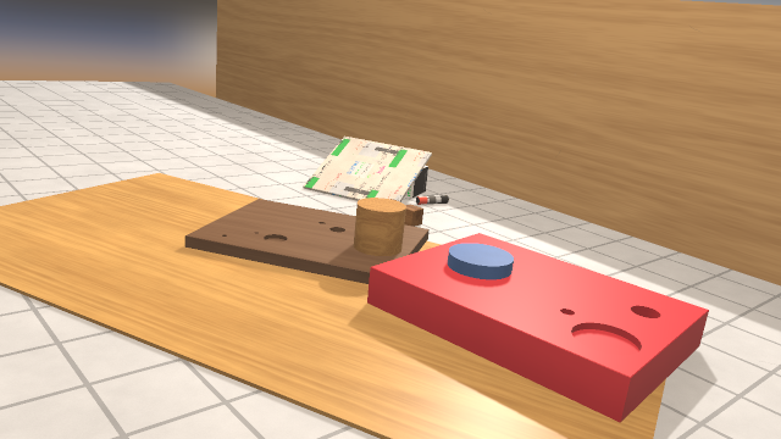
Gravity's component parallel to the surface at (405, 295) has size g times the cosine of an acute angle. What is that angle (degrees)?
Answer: 0
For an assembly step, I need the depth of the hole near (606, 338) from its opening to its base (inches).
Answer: 0.2
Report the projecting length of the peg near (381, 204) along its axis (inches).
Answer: 1.7
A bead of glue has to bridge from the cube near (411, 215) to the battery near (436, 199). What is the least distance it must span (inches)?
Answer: 2.7
